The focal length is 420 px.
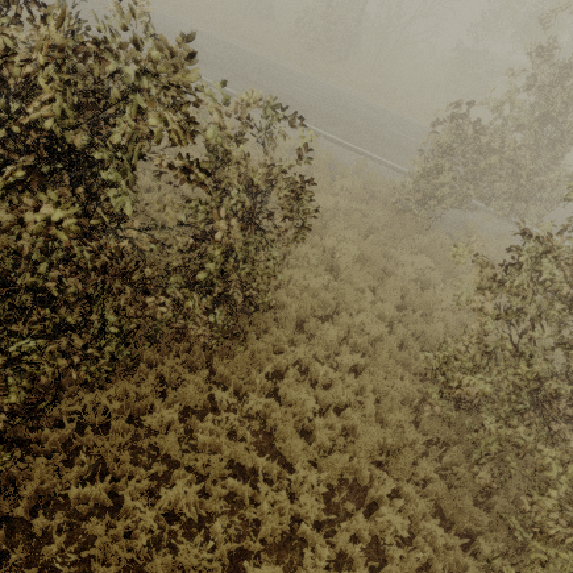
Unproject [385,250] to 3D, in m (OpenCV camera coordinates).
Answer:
(2.68, -0.92, 11.90)

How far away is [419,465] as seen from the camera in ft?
21.6

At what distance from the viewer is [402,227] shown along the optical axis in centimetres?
1280

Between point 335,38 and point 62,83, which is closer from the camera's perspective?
point 62,83

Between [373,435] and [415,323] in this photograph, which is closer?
[373,435]

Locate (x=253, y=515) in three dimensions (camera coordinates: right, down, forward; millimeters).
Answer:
(-450, 3112, 5433)

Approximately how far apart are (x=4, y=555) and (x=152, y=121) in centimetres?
505

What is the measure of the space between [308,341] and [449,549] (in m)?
4.22

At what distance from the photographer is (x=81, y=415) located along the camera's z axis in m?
5.97

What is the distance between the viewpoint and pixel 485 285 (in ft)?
19.3

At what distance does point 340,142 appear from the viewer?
56.8 feet

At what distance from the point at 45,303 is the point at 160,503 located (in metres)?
2.90

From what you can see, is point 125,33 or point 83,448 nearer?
point 83,448

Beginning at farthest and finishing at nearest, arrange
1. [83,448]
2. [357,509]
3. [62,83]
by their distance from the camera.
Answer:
[357,509], [83,448], [62,83]

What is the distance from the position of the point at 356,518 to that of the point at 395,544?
2.41 ft

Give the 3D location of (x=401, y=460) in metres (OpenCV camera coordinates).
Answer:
(1.75, 2.69, 6.37)

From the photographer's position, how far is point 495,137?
11.2 metres

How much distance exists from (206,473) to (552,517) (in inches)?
169

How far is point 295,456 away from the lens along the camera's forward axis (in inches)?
245

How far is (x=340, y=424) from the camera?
6759mm

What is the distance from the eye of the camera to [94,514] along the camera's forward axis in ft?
16.5

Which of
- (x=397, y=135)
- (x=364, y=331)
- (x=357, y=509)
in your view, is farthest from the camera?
(x=397, y=135)
